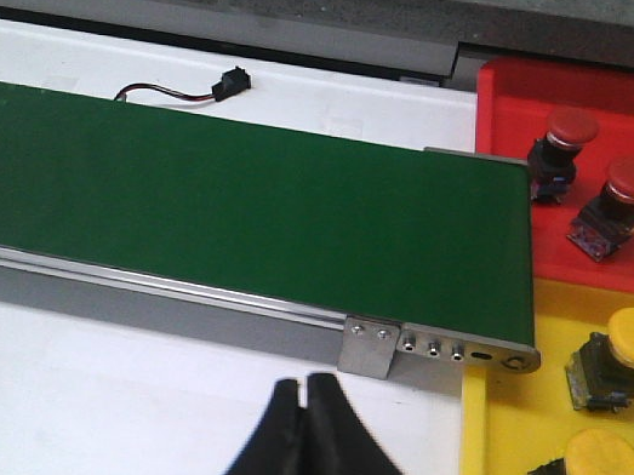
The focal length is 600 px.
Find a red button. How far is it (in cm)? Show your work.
Location: (572, 125)
Endpoints: (548, 126), (598, 126)
Size in pixels = 598 - 548 = 50 px
Real size: about 3.5 cm
Depth = focal length * real size / size in pixels = 600 * 3.5 / 50 = 42.0 cm
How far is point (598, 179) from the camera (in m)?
0.519
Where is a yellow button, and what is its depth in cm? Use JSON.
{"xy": [604, 468], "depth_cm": 29.6}
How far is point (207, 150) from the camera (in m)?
0.431
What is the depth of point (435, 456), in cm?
37.6
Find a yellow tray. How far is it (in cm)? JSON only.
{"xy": [520, 419], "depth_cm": 39.0}
